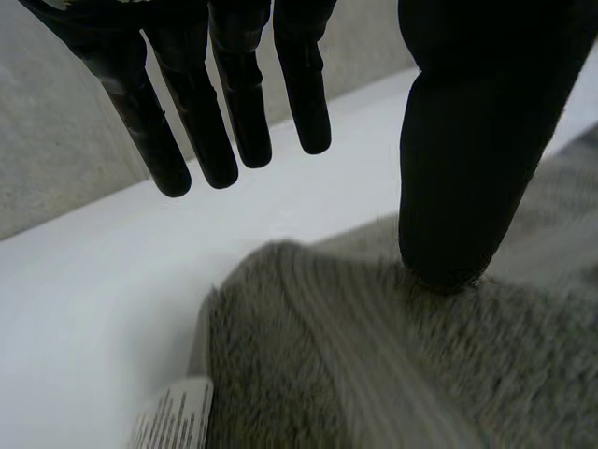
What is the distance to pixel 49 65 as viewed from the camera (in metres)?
0.46

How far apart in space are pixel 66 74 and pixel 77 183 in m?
0.14

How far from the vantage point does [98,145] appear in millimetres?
507

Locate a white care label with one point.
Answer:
[173, 415]

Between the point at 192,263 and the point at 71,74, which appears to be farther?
the point at 71,74

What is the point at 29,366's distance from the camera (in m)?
0.24

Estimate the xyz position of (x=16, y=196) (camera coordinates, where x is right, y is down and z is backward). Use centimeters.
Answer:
(-36.1, -3.9, -46.2)

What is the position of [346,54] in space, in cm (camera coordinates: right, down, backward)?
(9.4, -35.1, -74.2)

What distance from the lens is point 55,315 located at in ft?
0.94

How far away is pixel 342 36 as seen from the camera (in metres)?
0.73

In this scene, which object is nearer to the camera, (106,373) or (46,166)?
(106,373)

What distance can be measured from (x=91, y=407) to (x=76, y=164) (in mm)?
387

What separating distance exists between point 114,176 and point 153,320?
1.109 feet

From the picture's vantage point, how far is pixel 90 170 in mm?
507

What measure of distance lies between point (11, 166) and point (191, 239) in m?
0.29

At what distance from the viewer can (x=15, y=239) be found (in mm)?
452

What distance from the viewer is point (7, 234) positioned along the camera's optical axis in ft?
1.52

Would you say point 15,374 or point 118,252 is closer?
point 15,374
